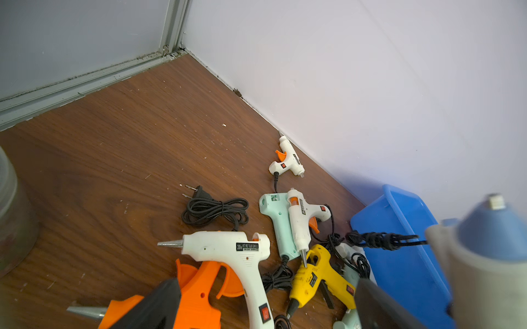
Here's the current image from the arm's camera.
Thinking about the orange trigger seen at (313, 224), would the white glue gun seen at (226, 247) need to go farther away from the camera or closer to the camera to end up in the same spot? Answer: farther
To bring the yellow glue gun seen at (319, 272) to the white glue gun seen at (226, 247), should the robot move it toward the left or the right side of the image? Answer: left
gripper right or left of the orange trigger seen at (313, 224)? Answer: left
